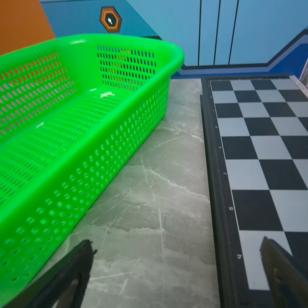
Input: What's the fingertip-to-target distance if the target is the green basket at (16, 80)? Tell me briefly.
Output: About 360 millimetres straight-line.
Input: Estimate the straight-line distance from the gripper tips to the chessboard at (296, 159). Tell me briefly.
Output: 164 millimetres, roughly.
